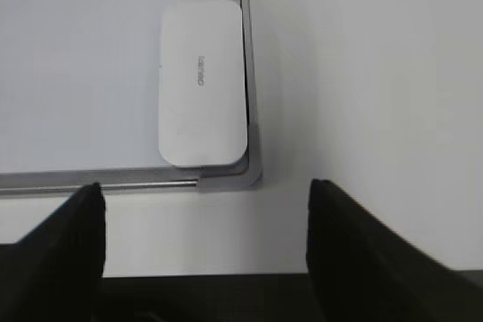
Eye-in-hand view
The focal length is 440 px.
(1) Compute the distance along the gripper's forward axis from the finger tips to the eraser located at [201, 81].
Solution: around 20.5 centimeters
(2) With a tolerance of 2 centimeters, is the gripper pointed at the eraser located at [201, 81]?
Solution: nope
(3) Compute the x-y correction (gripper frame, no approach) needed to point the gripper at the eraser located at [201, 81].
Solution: 0.2 centimeters to the right / 3.5 centimeters down
